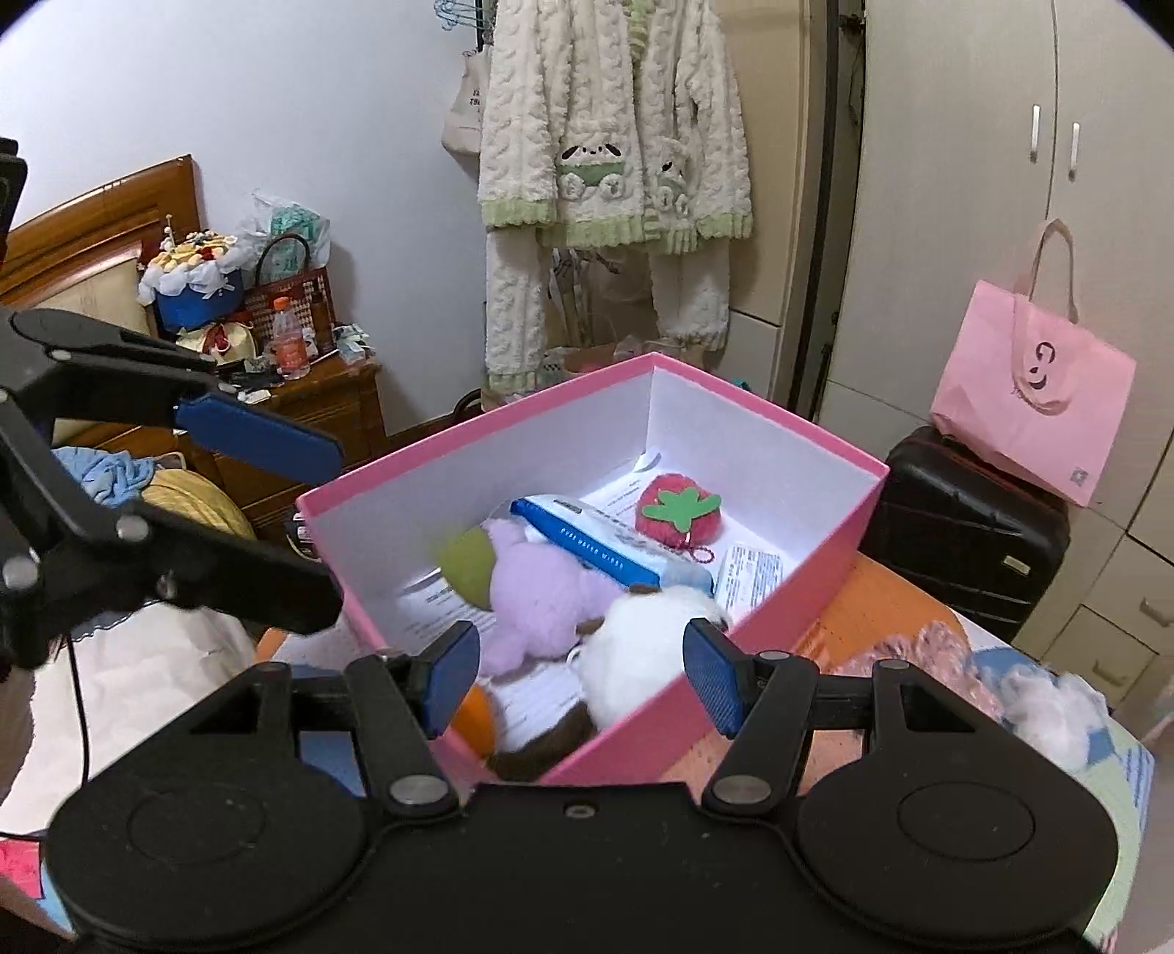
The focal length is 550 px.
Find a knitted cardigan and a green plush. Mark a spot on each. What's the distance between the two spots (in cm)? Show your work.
Knitted cardigan: at (613, 137), depth ≈ 79.1 cm
Green plush: at (467, 561), depth ≈ 34.2 cm
Gap across the image ≈ 69.2 cm
Depth gap = 79.1 - 34.2 = 44.9 cm
Total distance = √(gap across the image² + depth gap²) = √(69.2² + 44.9²) = 82.5 cm
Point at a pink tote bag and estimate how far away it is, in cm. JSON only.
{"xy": [1033, 392], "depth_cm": 61.2}
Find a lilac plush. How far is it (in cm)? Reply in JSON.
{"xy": [540, 591], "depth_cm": 31.9}
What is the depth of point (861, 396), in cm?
96.8
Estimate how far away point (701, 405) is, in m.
0.40
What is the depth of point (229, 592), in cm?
9.6
